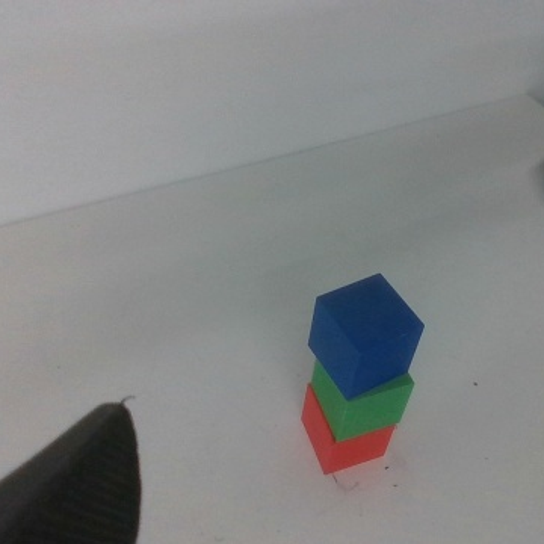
Question: How much farther forward along the approach axis is the blue cube at column 364, row 330 than the fingertips?
a) 7.0 cm
b) 14.2 cm
c) 29.0 cm
Answer: c)

Question: Quick check: fingertips to the green cube at column 369, row 413, along the approach axis, how far?
a) 29.8 cm
b) 17.8 cm
Answer: a)

Question: Determine the left-right offset of the green cube at column 369, row 413 from the fingertips.
a) 2.8 cm to the left
b) 2.8 cm to the right
Answer: b)

Question: Which way, and how far, should the hand shift sideways to be centered on the blue cube at column 364, row 330?
a) 2.3 cm to the right
b) 2.3 cm to the left
Answer: a)

